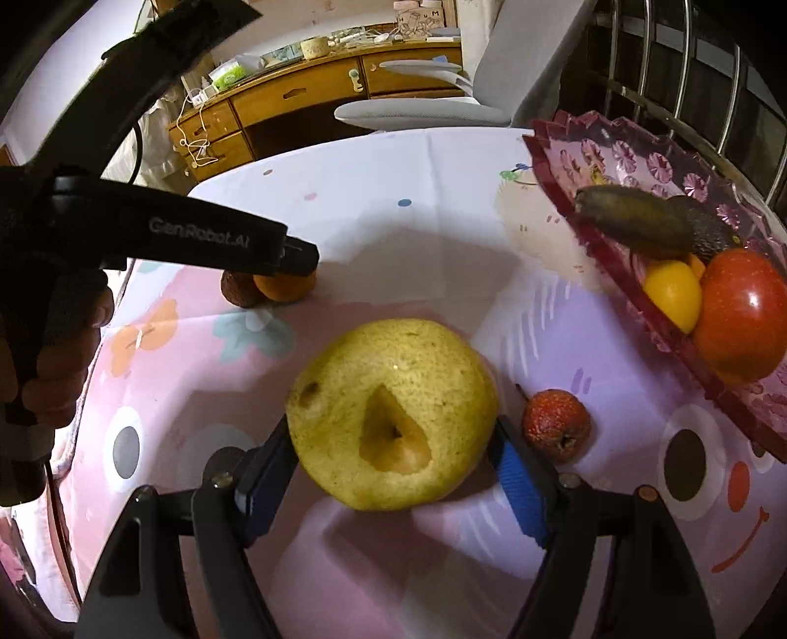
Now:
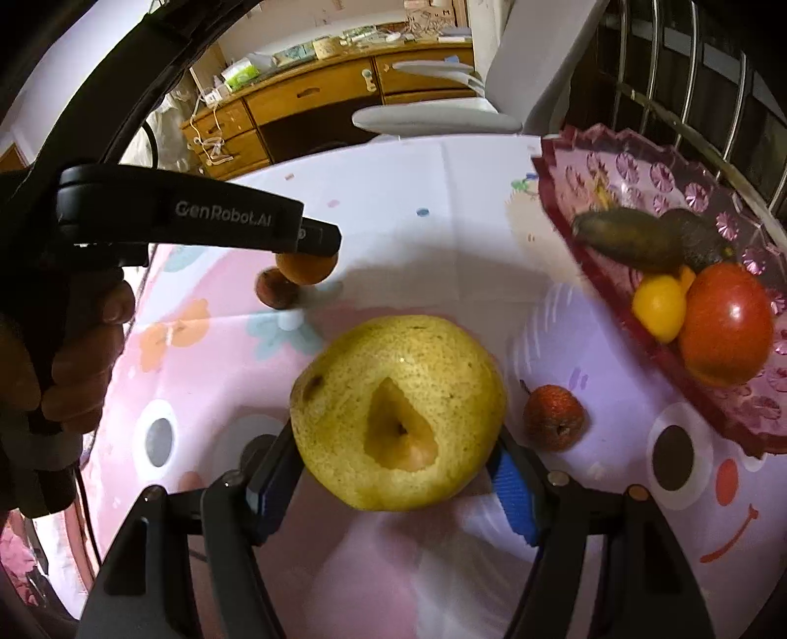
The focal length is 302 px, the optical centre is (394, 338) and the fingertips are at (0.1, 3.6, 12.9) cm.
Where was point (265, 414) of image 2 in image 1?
[229, 422]
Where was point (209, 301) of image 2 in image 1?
[179, 301]
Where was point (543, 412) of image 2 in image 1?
[545, 421]
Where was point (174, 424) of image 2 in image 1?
[140, 432]
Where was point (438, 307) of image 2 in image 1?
[422, 304]
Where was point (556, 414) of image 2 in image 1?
[560, 423]
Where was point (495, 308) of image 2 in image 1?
[485, 304]
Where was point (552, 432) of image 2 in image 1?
[555, 445]
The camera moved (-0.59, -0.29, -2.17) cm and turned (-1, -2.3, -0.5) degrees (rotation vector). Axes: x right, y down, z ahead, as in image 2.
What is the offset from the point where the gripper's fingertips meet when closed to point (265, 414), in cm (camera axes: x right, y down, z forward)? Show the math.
In image 1: (229, 422)
Lens distortion: too large to triangulate
Depth ≈ 17.2 cm
Right of the camera ≈ -8.1 cm
Down from the camera ≈ 4.7 cm
Offset = (right, down, depth) − fingertips = (-8.1, 4.7, 17.2) − (0.1, 3.6, 12.9) = (-8.2, 1.1, 4.3) cm
Between the fingers? no
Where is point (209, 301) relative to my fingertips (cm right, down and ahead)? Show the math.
In image 1: (179, 301)
Lens distortion: too large to triangulate
Depth ≈ 23.5 cm
Right of the camera ≈ -16.8 cm
Down from the camera ≈ -3.4 cm
Offset = (right, down, depth) − fingertips = (-16.8, -3.4, 23.5) − (0.1, 3.6, 12.9) = (-16.9, -7.0, 10.6) cm
Between the fingers? no
